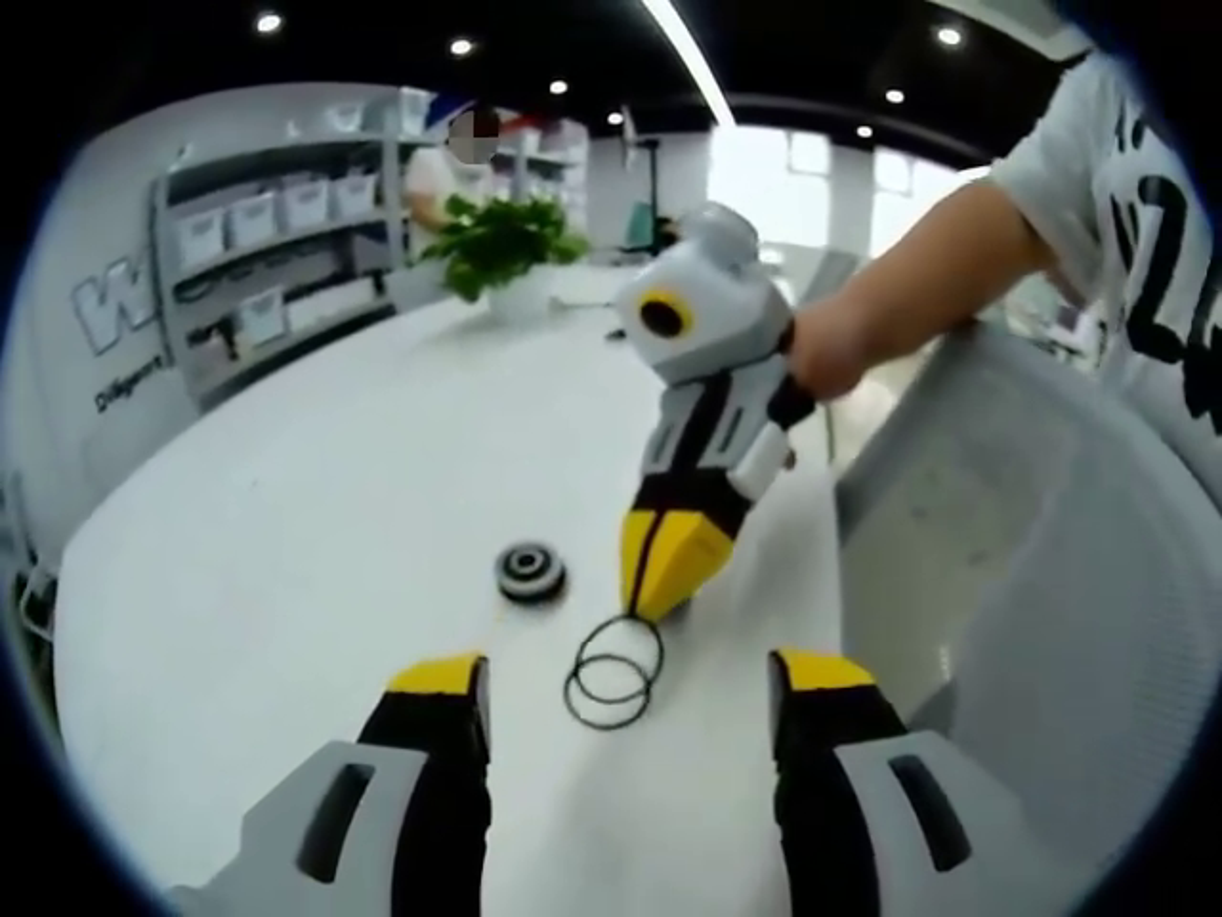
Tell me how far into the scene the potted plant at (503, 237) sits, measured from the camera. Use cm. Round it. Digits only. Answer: 68
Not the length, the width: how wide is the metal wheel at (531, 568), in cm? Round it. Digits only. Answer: 4
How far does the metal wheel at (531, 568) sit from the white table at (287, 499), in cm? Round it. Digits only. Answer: 31
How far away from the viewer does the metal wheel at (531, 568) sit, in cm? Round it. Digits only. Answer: 23
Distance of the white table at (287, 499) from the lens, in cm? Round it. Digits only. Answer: 31
